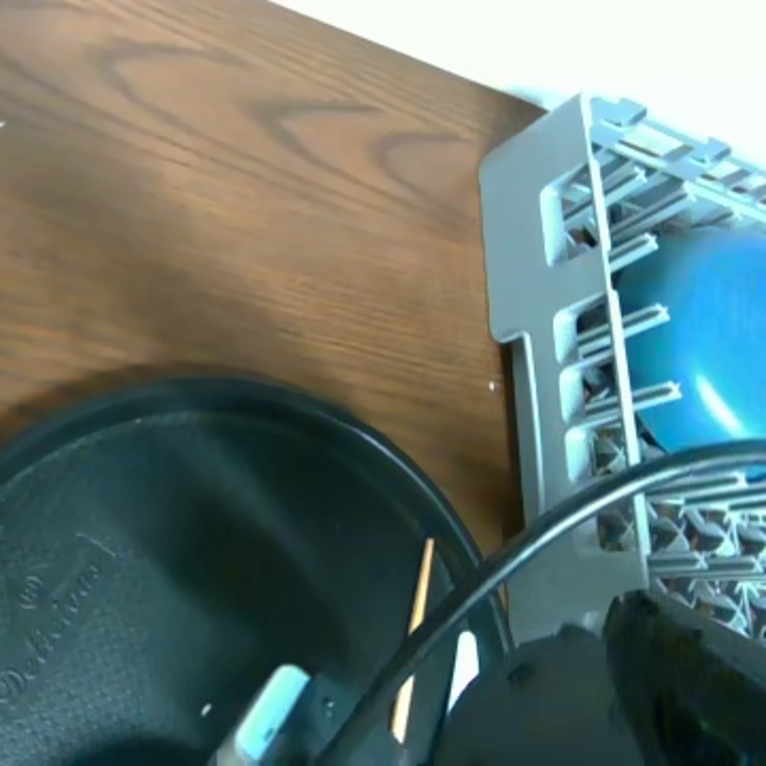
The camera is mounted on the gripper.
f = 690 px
Input: For the chopstick, what's the left/right correction for the gripper (centimeters)? Round it.
Output: Right: 8 cm.
Input: Please estimate how far the chopstick lies ahead of the gripper tips along its pointing axis. [centimeters] Round it.
Output: 26 cm.
